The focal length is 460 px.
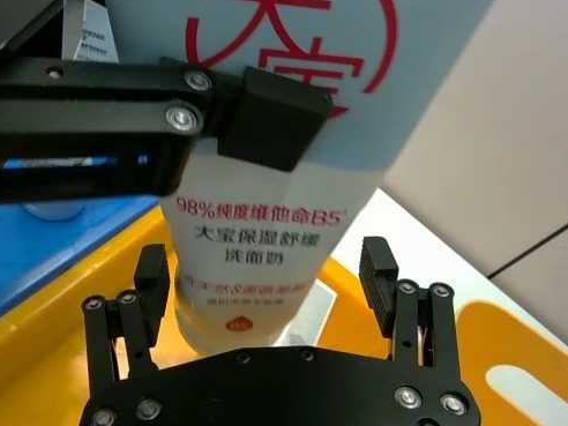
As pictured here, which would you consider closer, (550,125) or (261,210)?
(261,210)

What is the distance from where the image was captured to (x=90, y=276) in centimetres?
23.2

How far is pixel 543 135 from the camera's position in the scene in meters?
0.375

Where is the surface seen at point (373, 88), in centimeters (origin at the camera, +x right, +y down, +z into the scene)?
(1.6, -2.3, 8.3)

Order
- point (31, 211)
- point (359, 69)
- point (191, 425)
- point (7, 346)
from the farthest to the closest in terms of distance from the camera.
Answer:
point (31, 211) → point (7, 346) → point (191, 425) → point (359, 69)

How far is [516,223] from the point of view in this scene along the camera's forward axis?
42.7 centimetres

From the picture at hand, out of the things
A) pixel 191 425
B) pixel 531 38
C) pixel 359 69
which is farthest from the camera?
pixel 531 38

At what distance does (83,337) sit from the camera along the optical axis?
0.270 m

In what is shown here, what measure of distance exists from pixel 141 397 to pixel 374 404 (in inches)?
2.18

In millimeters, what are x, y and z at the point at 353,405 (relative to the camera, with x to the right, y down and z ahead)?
(16, 45, 107)

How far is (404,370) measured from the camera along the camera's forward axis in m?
0.117

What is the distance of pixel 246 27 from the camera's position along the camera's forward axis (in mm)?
86

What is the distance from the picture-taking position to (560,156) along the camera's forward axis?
0.376 metres

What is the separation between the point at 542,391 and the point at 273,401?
1.246 ft

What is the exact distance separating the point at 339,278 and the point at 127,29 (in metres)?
0.229

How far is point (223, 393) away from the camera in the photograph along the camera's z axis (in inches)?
4.32

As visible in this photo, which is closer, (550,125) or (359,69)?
(359,69)

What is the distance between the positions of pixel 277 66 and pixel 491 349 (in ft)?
0.878

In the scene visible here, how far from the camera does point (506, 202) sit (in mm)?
423

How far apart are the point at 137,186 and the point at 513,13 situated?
0.359 m

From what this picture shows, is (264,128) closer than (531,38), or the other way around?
(264,128)

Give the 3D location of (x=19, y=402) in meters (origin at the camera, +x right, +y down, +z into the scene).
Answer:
(-0.144, 0.103, 0.237)
